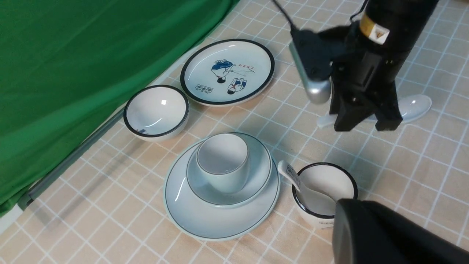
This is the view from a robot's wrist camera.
**Question:** Where in 3D space is the black-rimmed cup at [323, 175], relative to the camera? Use the camera axes x right, y down, z forward and give the answer in mm.
**Answer:** (117, 53, 443)

